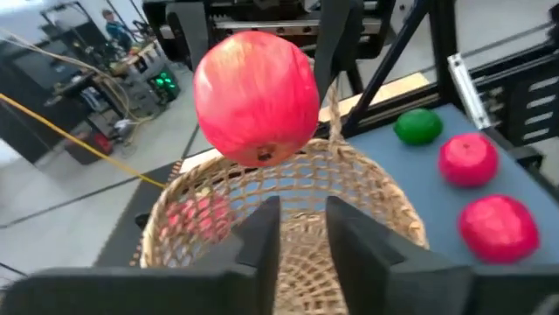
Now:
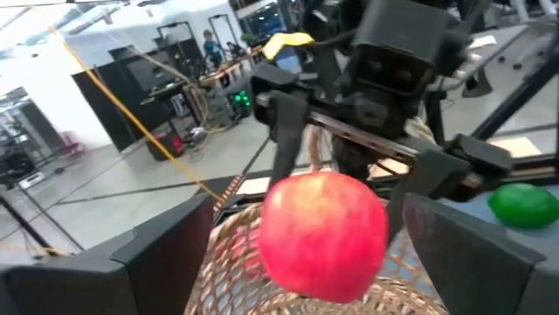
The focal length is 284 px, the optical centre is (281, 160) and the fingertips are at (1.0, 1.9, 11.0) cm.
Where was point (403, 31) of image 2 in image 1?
out of view
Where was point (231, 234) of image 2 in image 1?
[179, 198]
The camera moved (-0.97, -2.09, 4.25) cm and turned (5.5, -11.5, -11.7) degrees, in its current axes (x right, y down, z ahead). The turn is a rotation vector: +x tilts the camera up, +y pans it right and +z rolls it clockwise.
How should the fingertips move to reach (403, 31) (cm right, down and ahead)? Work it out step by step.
Match in image 1: out of view, so can't triangulate
Depth ≈ 15.8 cm
Right of the camera ≈ 6.9 cm
Down from the camera ≈ -7.3 cm
Offset = (right, down, depth) − fingertips = (6.9, -7.3, 15.8) − (1.0, 1.9, 11.0) = (5.9, -9.2, 4.8) cm
Between the fingers? no
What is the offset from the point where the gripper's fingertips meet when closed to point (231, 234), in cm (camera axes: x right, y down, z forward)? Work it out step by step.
Match in image 1: (179, 198)
Lens distortion: small
Corrected for the turn = (179, 198) rotated by (-5.5, 11.5, 11.7) degrees = (231, 208)
Parallax in y = 208 − 234 = -26 px
Pixels from centre = 208 − 160 = 48 px
Depth = (focal length × move down − pixels from centre × move ahead) / parallax = (284 × (-2.09) − 48 × 4.25) / (-26) = (-593.56 − 204) / (-26) = -797.56 / (-26) = 30.7 cm
Right of the camera = (x − centre x) × depth / focal length = (231 − 281) × 30.7 / 284 = -5.4 cm
Down from the camera = (y − centre y) × depth / focal length = (234 − 160) × 30.7 / 284 = 8.0 cm
Offset = (right, down, depth) − fingertips = (-5.4, 8.0, 30.7) − (1.0, 1.9, 11.0) = (-6.4, 6.1, 19.7) cm
Between the fingers? no
